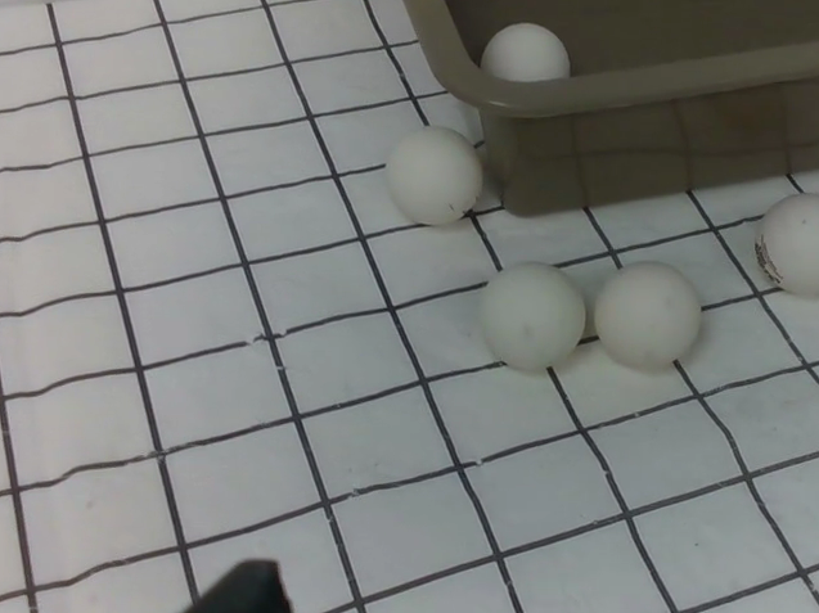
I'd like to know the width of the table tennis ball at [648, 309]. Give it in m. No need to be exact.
That'd be about 0.04 metres.

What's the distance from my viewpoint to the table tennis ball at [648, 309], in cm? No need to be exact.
Roughly 43 centimetres from the viewpoint.

